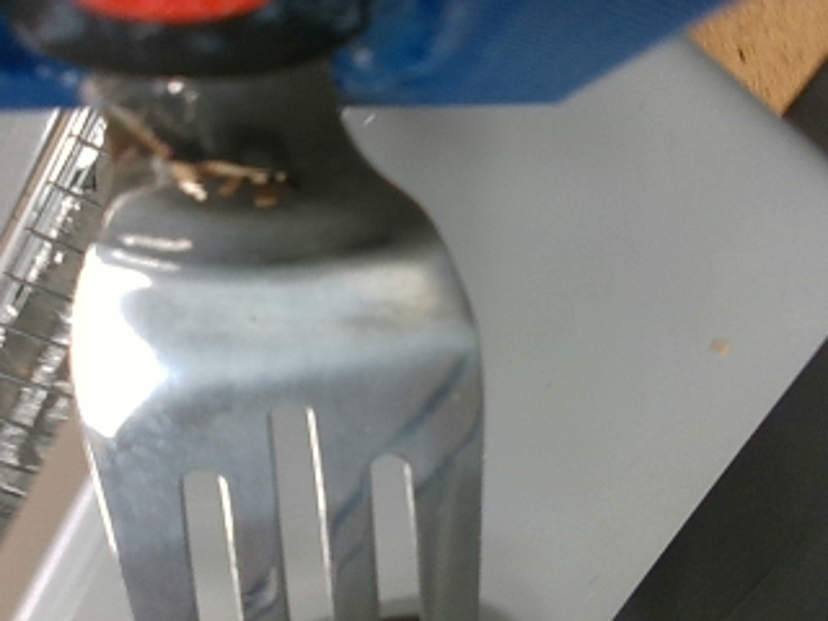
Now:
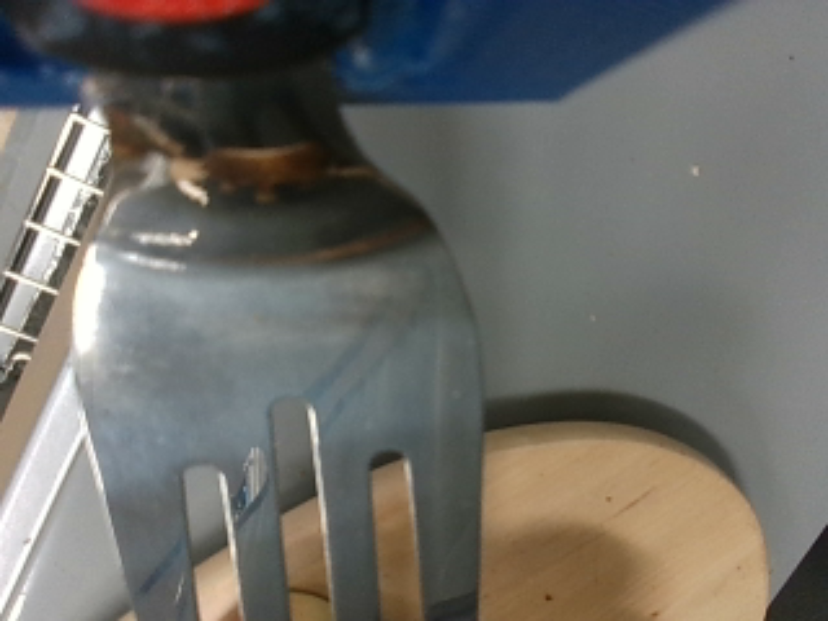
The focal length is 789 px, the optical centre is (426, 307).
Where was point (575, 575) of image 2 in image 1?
out of view
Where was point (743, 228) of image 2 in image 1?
[515, 489]
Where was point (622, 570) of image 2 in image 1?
out of view
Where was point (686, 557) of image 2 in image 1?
out of view
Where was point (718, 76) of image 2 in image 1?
[496, 402]
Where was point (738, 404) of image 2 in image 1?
[512, 592]
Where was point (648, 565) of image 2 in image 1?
out of view
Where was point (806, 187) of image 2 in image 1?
[560, 460]
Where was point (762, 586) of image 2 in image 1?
out of view
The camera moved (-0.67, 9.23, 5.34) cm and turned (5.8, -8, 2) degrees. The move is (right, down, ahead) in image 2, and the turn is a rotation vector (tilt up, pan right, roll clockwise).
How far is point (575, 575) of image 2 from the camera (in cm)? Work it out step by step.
In image 1: out of view, so can't triangulate
Depth ≈ 16.7 cm
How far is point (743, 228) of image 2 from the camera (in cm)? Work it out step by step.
In image 1: (515, 489)
Lens distortion: small
Without the rotation = (515, 489) rotated by (-5.8, 8, -2) degrees = (642, 576)
Parallax in y = 576 − 228 = 348 px
Pixels from centre = 576 − 307 = 269 px
Depth = (focal length × move down − pixels from centre × move ahead) / parallax = (789 × 9.23 − 269 × 5.34) / 348 = (7282.47 − 1436.46) / 348 = 5846.01 / 348 = 16.8 cm
